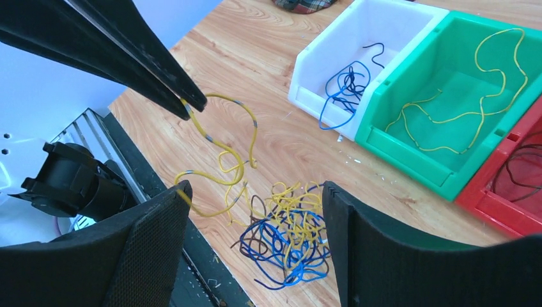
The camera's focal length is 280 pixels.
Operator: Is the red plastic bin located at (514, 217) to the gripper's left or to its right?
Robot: Right
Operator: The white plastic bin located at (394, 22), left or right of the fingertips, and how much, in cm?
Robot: 17.8cm right
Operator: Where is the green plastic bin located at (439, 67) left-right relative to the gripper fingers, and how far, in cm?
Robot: 23.1cm right
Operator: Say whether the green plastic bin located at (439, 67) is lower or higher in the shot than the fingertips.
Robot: Higher
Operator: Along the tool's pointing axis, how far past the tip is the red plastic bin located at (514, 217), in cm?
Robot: 2.8cm
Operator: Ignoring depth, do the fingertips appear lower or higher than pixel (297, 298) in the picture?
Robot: Higher
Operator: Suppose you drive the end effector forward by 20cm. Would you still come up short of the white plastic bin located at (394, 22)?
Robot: Yes
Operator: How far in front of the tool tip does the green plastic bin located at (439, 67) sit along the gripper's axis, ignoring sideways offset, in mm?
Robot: 238mm
